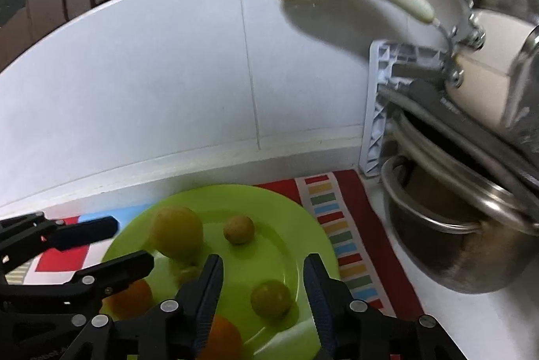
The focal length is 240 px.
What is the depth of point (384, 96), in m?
0.200
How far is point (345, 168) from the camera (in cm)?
28.1
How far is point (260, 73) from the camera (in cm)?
21.9
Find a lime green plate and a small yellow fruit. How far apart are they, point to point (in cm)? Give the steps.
Lime green plate: at (275, 353), depth ≈ 13.7 cm
Small yellow fruit: at (239, 230), depth ≈ 21.3 cm
Difference in the image plane ≈ 8.0 cm
Depth difference = 21.3 - 13.7 = 7.6 cm
Distance = √(difference in the image plane² + depth difference²) = √(8.0² + 7.6²) = 11.0 cm
